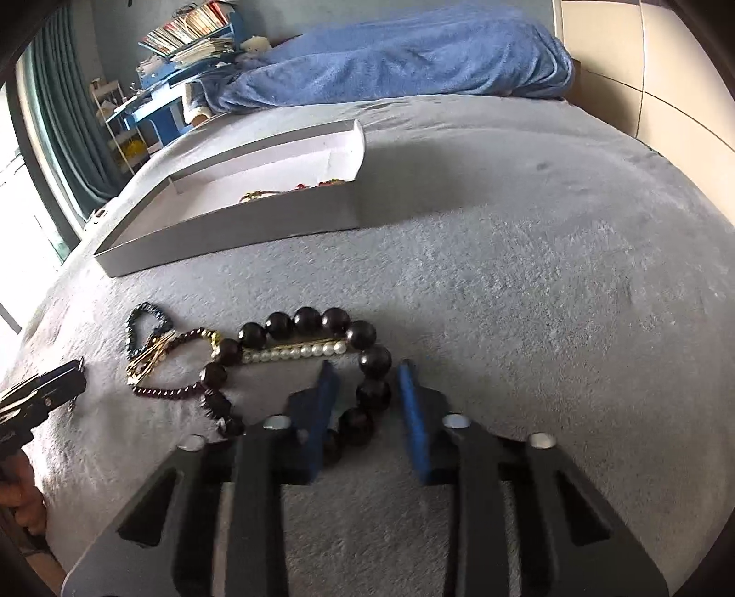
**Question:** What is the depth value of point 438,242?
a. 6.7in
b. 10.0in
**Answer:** a

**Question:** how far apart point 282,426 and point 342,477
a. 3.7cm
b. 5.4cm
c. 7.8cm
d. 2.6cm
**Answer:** a

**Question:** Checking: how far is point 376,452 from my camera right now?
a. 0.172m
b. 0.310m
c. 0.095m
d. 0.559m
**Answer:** c

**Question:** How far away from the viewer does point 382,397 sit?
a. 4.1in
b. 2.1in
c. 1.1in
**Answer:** a

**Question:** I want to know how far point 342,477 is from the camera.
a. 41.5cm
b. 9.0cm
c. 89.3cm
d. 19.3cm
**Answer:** b

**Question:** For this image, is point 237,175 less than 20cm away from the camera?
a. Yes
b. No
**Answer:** b

